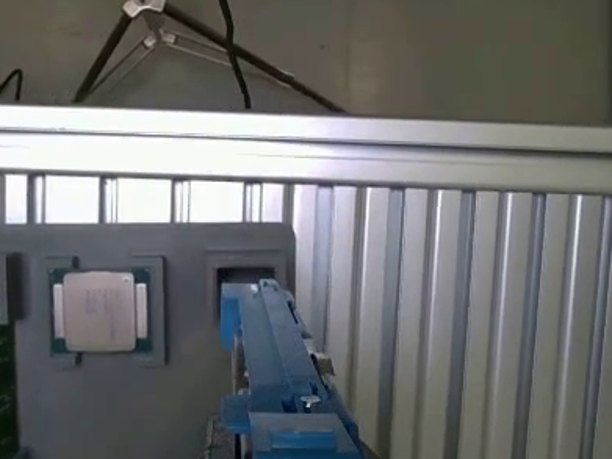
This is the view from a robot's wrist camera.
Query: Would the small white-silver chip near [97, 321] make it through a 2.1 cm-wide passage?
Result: no
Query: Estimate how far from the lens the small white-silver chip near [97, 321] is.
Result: 0.324 m
